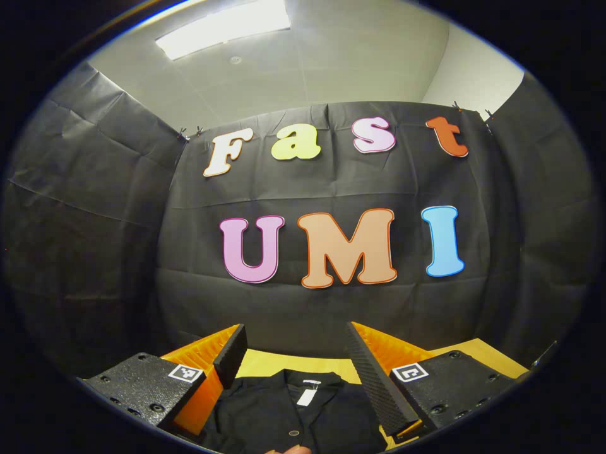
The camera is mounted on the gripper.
**Question:** Please tell me the depth of the point at <406, 246> as seen from the camera.
1) 23.7 inches
2) 54.5 inches
3) 15.6 inches
4) 35.9 inches
**Answer:** 1) 23.7 inches

**Question:** Please tell me the depth of the point at <226, 238> as seen from the camera.
1) 45.9 inches
2) 30.7 inches
**Answer:** 2) 30.7 inches

**Question:** Please tell me the depth of the point at <219, 178> as seen from the camera.
1) 93.2 inches
2) 34.3 inches
3) 56.5 inches
**Answer:** 2) 34.3 inches

